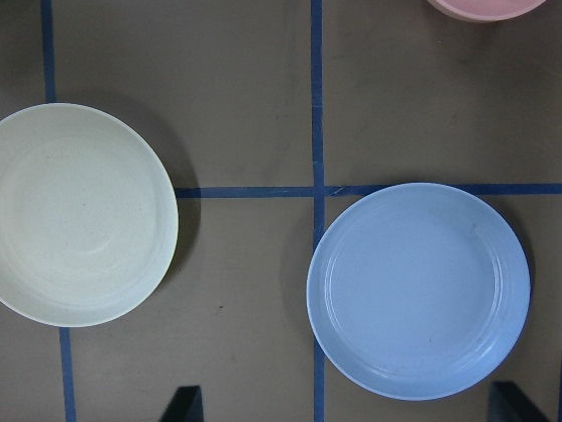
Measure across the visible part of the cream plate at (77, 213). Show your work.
True span: about 20.2 cm
Edges: (80, 105), (80, 327)
Span in pixels = 327 - 105 = 222 px
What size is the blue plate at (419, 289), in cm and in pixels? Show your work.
True span: about 20.3 cm
Edges: (307, 291), (530, 291)
Span in pixels = 530 - 307 = 223 px
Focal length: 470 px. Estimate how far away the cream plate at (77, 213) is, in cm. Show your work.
Distance from the camera = focal length * true span / span in pixels = 470 * 20.2 / 222 = 42.8 cm
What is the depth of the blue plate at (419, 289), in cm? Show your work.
Distance from the camera = focal length * true span / span in pixels = 470 * 20.3 / 223 = 42.8 cm
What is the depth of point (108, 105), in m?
0.432
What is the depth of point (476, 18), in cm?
37.0
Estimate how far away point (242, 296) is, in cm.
45.1
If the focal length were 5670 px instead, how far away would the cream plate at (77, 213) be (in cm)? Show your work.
Distance from the camera = focal length * true span / span in pixels = 5670 * 20.2 / 222 = 515.9 cm
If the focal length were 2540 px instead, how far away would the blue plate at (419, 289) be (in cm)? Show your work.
Distance from the camera = focal length * true span / span in pixels = 2540 * 20.3 / 223 = 231.2 cm
